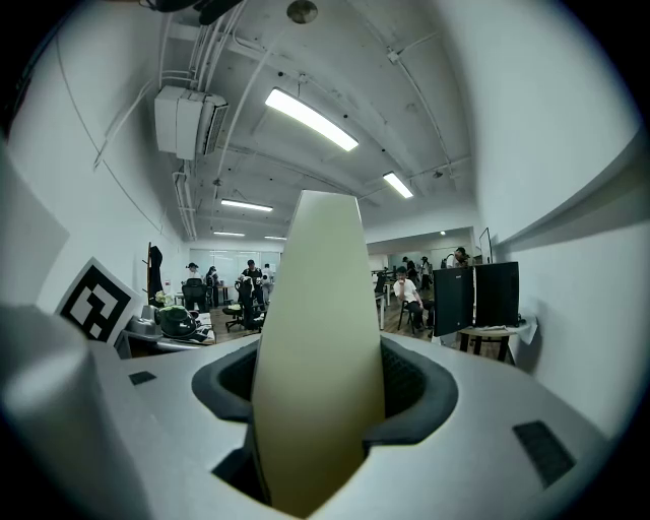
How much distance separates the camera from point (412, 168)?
262 centimeters
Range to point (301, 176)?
347 centimeters
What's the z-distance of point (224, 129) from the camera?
168 centimeters
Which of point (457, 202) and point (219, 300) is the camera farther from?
point (219, 300)
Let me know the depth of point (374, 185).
366 centimeters
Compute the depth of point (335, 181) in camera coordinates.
346 centimeters
